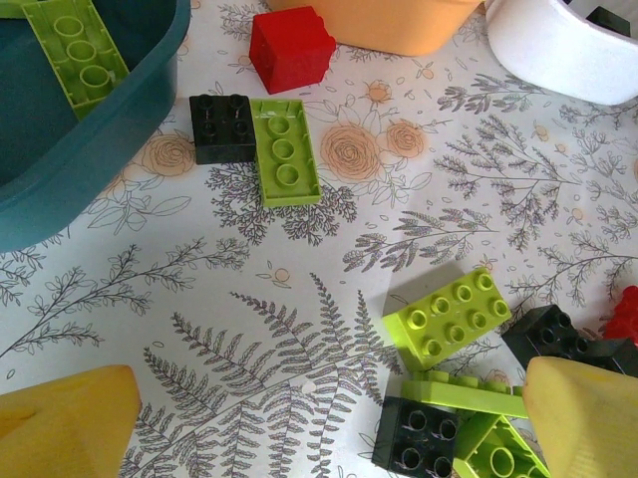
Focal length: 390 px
Q: A horizontal line sweeps down the photo from the top edge. Which of the loose red brick seen at column 291, row 48 or the black brick seen at column 221, row 126 does it touch first?
A: the loose red brick
Q: If you convert top-origin pixel y to y-up coordinates using y' = height - y, which has the larger y', the lime green brick seen at column 285, row 152 or the loose red brick seen at column 291, row 48?
A: the loose red brick
